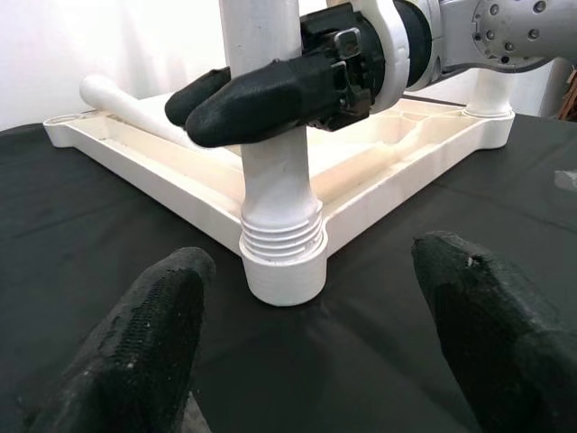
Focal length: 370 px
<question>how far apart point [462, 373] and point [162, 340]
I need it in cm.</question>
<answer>approx 6 centimetres</answer>
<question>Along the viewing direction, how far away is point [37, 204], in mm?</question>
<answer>Depth: 373 millimetres.</answer>
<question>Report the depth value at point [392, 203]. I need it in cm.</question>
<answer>Approximately 32 centimetres.</answer>
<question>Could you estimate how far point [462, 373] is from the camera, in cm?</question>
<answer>8 centimetres or so.</answer>
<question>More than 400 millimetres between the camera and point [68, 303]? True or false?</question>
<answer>False.</answer>
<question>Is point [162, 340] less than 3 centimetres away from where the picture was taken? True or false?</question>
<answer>False.</answer>
